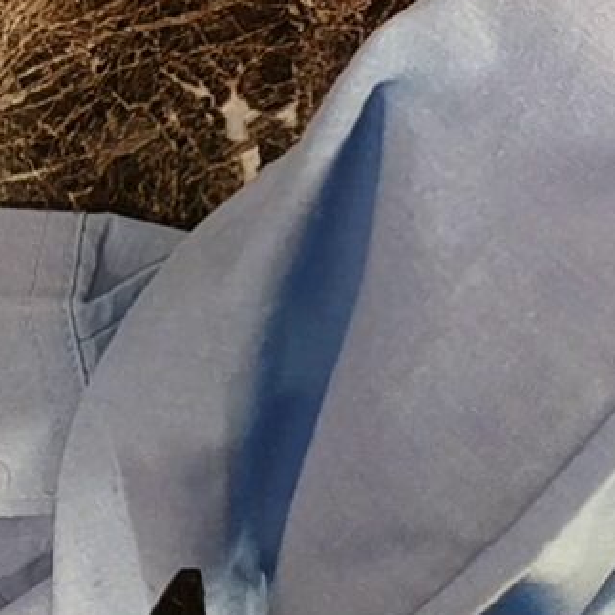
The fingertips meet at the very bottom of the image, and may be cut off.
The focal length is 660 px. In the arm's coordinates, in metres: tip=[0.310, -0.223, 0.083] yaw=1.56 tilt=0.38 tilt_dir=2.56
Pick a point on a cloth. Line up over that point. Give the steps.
Cloth: pixel (524, 369)
Going straight down, the gripper lands at: (265, 528)
Error right in the image ≈ 0.030 m
Error up in the image ≈ 0.037 m
Image right, in the arm's axes = (cos(yaw), sin(yaw)) = (cos(1.56), sin(1.56)) = (0.011, 1.000)
Image up, in the arm's axes = (-sin(yaw), cos(yaw)) = (-1.000, 0.011)
Move = error right × image right + error up × image up = 0.030 × (0.011, 1.000) + 0.037 × (-1.000, 0.011) = (-0.037, 0.030) m
New position = tip + move = (0.310, -0.223) + (-0.037, 0.030) = (0.273, -0.193) m
Distance to move = √((-0.037)² + 0.030²) = 0.048 m
Lined up before the move (within 0.02 m)? 0.048 ≥ 0.02, so no
